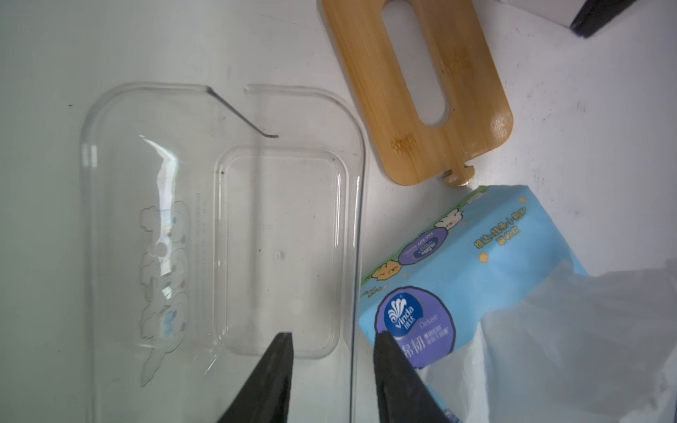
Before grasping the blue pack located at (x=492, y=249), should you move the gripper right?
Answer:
Yes.
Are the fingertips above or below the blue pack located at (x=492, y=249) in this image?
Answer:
Below.
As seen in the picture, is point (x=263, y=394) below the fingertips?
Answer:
Yes.
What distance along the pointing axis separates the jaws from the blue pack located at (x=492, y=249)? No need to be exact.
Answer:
0.05m.
